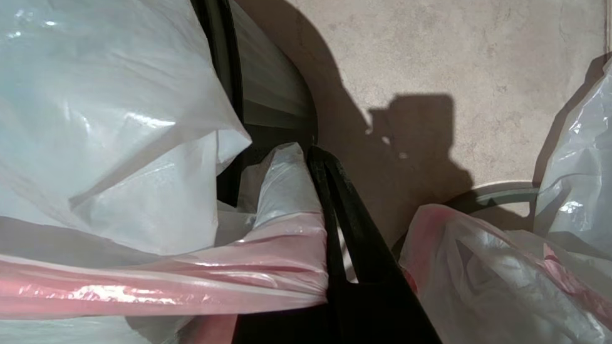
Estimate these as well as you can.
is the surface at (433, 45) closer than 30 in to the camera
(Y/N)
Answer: Y.
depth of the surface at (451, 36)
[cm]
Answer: Roughly 33.7 cm.
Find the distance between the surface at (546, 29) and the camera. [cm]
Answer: Roughly 32.3 cm.
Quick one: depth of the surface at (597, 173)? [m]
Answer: Roughly 0.315 m.
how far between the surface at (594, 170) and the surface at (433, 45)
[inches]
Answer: Roughly 6.0 in.
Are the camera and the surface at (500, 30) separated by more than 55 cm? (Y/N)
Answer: N.
